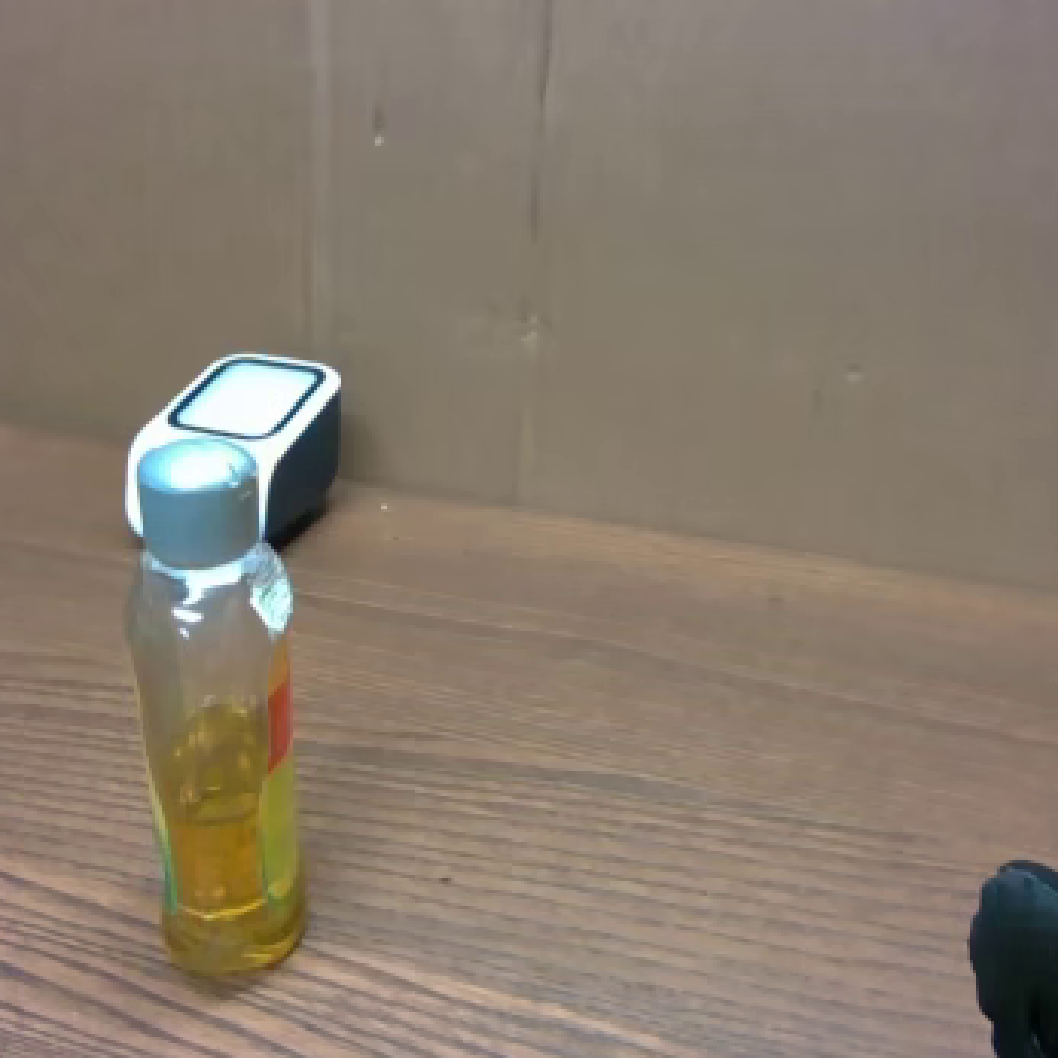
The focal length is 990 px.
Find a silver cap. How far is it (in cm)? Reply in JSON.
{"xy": [196, 474], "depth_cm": 25.4}
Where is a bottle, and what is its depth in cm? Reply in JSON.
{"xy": [211, 605], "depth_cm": 26.3}
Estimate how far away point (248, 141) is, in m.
0.618
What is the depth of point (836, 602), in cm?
56.2
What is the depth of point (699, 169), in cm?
55.1
